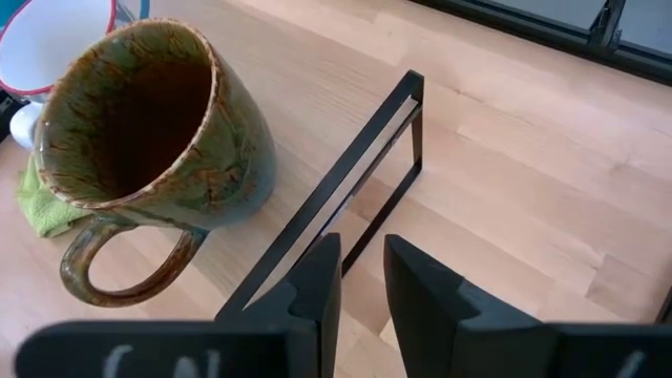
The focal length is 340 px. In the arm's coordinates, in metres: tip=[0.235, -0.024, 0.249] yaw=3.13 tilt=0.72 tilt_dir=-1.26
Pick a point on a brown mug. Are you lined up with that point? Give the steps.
Brown mug: pixel (147, 137)
Spot straight below the gripper: (413, 283)
Gap right in the image ≈ -0.151 m
Gap up in the image ≈ 0.083 m
Image right, in the arm's axes = (cos(yaw), sin(yaw)) = (cos(3.13), sin(3.13)) = (-1.000, 0.012)
Image up, in the arm's axes = (-sin(yaw), cos(yaw)) = (-0.012, -1.000)
Move = gap right · image right + gap up · image up = -0.151 · (-1.000, 0.012) + 0.083 · (-0.012, -1.000) = (0.150, -0.085) m
Target = tip + move = (0.235, -0.024) + (0.150, -0.085) = (0.385, -0.109) m
Distance to move = √(0.150² + (-0.085)²) = 0.172 m
Lined up (within 0.02 m)? 0.172 ≥ 0.02, so no
